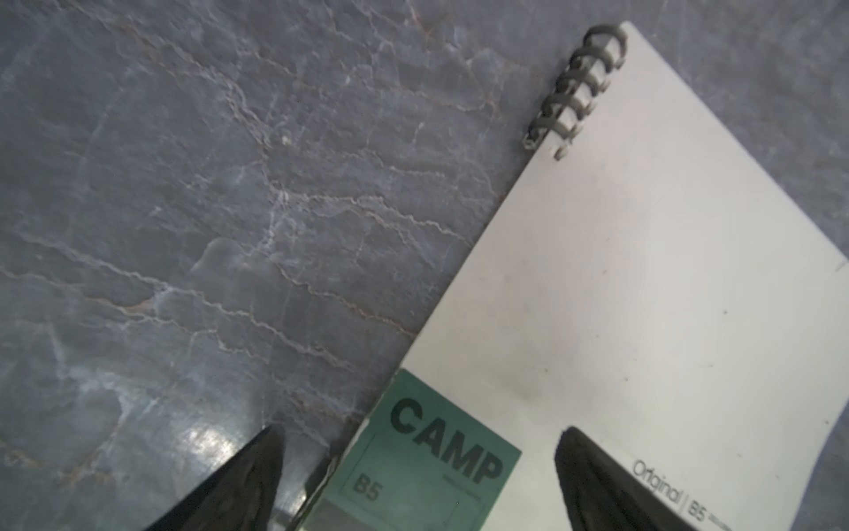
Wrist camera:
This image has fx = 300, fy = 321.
the green cover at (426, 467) distance (gripper tips)	1.5 centimeters.
the cream notebook from fingertips, gripper axes	Right 8.6 centimeters, up 2.0 centimeters, forward 3.4 centimeters.
